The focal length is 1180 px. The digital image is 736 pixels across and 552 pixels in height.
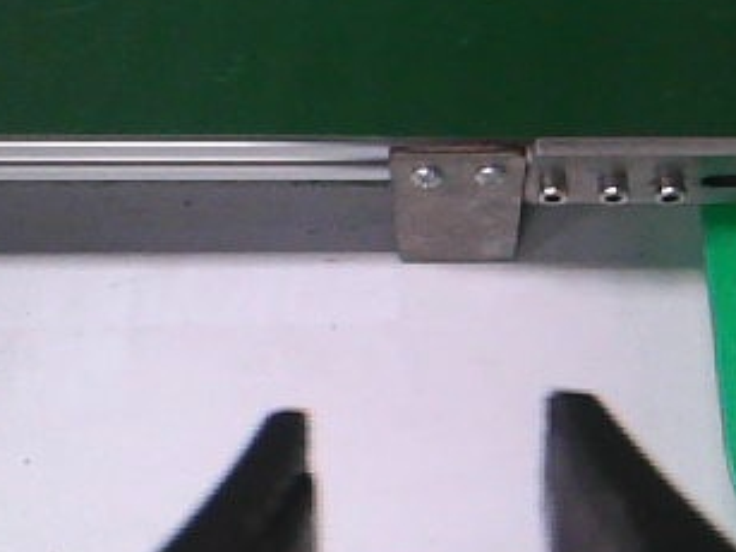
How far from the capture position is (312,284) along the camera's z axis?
341 mm

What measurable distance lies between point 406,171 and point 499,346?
0.072 m

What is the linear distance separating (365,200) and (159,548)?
10.7 centimetres

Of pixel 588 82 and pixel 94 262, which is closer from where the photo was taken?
pixel 588 82

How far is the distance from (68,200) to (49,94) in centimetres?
5.6

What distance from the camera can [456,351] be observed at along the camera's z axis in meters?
0.333

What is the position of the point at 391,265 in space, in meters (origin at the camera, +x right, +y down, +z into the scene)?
(0.007, -0.003, 0.343)

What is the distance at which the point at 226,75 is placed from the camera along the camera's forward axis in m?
0.286

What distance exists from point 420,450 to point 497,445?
0.068ft

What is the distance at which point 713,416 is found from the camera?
12.68 inches

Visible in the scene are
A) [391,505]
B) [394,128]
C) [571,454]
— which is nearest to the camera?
[571,454]

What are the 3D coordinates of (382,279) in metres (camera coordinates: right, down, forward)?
(0.004, 0.001, 0.341)

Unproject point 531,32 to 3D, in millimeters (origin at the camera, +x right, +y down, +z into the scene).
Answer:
(40, -60, 287)

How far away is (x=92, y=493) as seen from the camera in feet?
1.056

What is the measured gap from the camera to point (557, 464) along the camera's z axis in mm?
105

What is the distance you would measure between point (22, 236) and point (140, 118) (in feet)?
0.259

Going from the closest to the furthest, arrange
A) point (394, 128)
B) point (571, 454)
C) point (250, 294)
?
point (571, 454) → point (394, 128) → point (250, 294)

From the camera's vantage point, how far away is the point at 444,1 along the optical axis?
0.292 metres

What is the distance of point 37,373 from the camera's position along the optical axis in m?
0.334

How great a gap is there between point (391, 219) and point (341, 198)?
0.016 metres

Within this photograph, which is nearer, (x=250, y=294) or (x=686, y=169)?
(x=686, y=169)

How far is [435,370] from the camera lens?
1.087ft

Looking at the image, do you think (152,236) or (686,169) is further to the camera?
(152,236)
